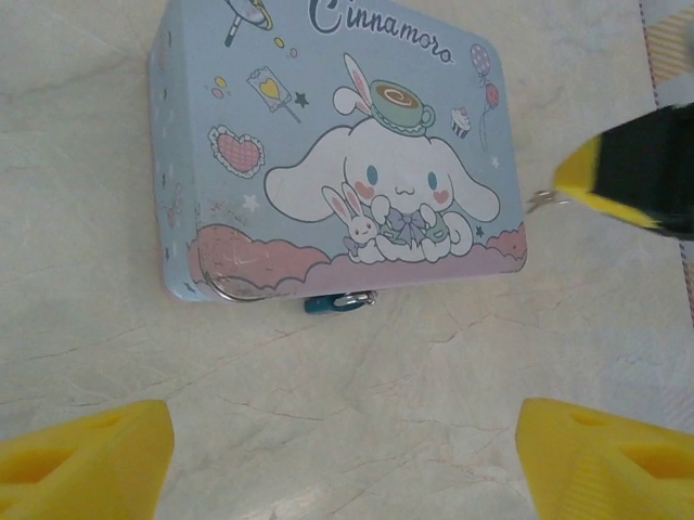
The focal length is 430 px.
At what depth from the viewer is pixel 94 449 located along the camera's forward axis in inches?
2.68

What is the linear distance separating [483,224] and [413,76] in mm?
78

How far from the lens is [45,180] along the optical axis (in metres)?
0.17

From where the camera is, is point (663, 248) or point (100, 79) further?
point (663, 248)

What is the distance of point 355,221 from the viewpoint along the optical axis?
0.17 metres

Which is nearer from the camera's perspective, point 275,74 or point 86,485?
point 86,485

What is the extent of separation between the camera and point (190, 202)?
0.14 metres

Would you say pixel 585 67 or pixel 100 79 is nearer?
pixel 100 79

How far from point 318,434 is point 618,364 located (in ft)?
1.14

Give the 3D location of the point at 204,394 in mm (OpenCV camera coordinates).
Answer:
(-64, 62, 198)

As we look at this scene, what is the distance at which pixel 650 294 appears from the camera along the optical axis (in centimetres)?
47.9

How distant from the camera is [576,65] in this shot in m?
0.45

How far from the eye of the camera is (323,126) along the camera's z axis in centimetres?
16.3

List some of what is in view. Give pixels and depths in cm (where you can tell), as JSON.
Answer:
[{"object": "small ring", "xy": [539, 199]}, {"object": "pale blue cartoon tin", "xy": [337, 152], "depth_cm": 16.5}, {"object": "padlock", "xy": [331, 302]}]

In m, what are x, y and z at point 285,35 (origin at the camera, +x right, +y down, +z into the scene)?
(-0.021, -0.084, 0.158)

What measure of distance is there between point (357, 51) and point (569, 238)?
1.015 feet

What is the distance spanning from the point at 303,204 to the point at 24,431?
0.448 ft

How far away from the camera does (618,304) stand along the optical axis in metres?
0.43
